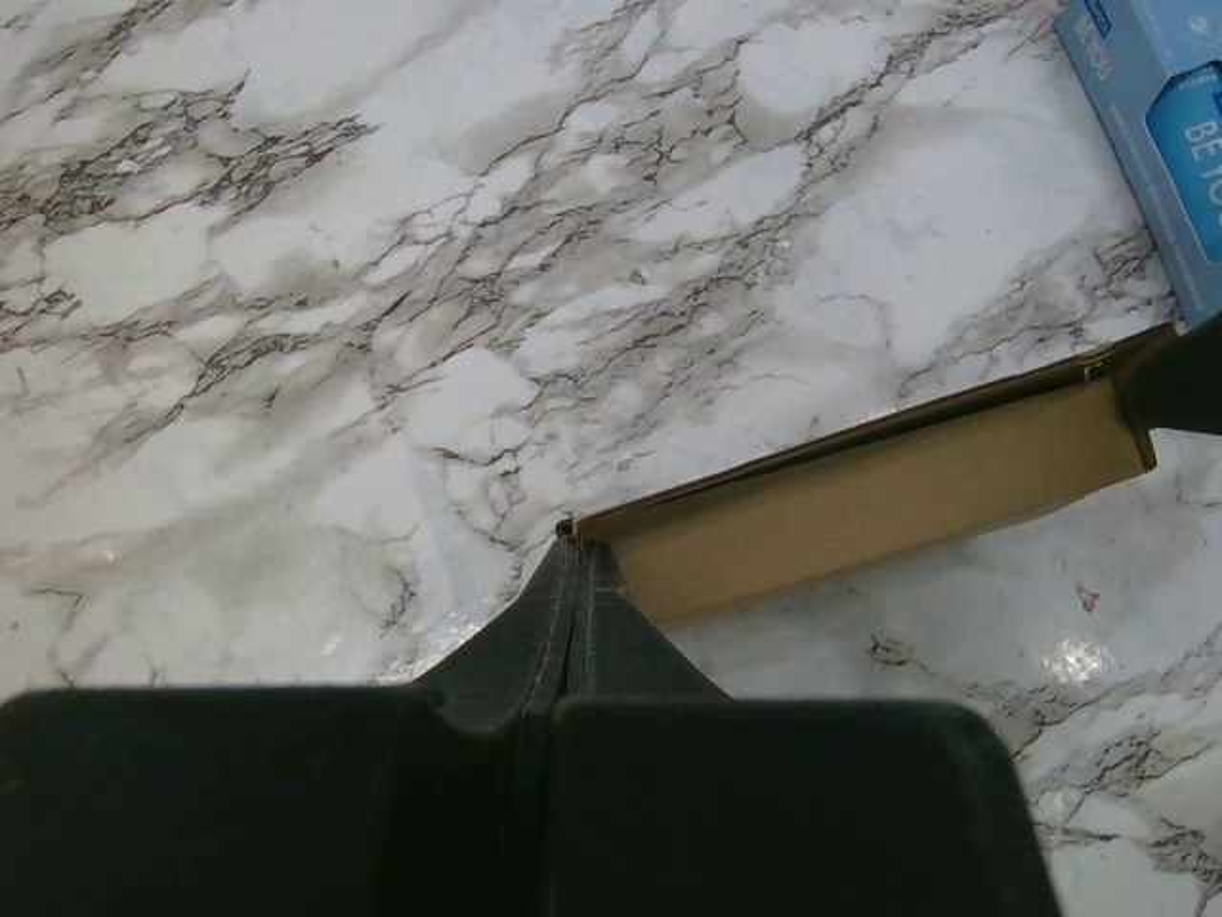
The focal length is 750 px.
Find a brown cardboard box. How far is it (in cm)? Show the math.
Position in the image: (999, 453)
Opposite edges: (866, 425), (906, 550)
Size in the image = √((906 - 866)² + (550 - 425)²) = 131 px
Actual size ≈ 2.8 cm
Distance = focal length × actual size / size in the image = 750 × 2.8 / 131 = 16.0 cm
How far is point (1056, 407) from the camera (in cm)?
16.3
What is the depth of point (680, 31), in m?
0.301
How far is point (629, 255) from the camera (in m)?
0.270
